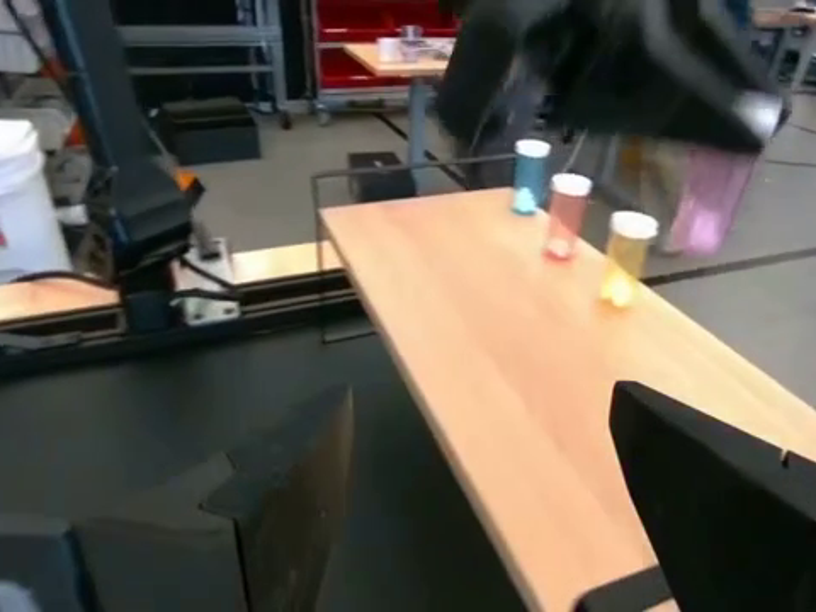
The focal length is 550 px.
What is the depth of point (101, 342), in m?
0.517
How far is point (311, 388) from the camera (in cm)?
50.6
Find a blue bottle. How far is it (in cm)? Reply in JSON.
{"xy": [529, 204], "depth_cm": 49.7}
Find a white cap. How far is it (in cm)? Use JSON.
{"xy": [634, 226], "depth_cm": 34.3}
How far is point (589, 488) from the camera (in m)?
0.245
